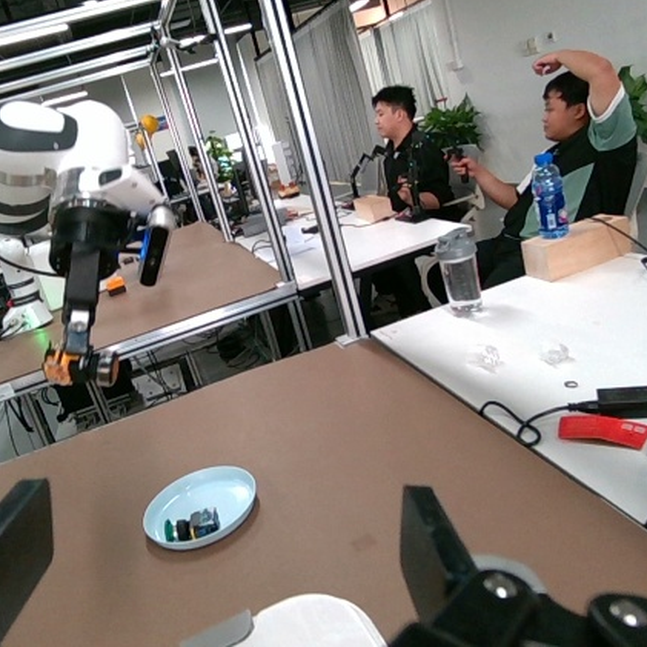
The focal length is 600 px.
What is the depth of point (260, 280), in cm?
225.2
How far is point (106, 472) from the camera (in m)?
1.15
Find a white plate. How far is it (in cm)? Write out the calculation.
Position in the image: (225, 489)
Opposite edges: (148, 535), (254, 482)
Apparent span = √((254 - 148)² + (535 - 482)²) = 119 px
True span ≈ 18.1 cm
Distance = focal length × true span / apparent span = 600 × 18.1 / 119 = 91.3 cm
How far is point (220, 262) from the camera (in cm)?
277.0
